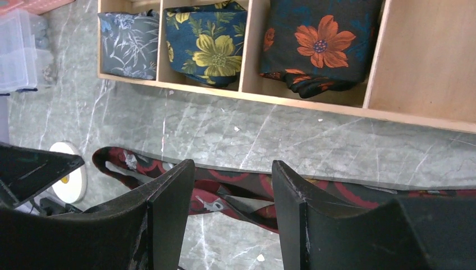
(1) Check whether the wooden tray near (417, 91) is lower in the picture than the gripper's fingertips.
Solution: no
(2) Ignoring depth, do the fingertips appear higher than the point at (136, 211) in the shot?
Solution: yes
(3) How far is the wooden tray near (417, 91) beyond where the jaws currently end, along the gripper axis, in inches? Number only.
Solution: 3.1
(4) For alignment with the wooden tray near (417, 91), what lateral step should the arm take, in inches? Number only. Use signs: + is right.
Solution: 6.1
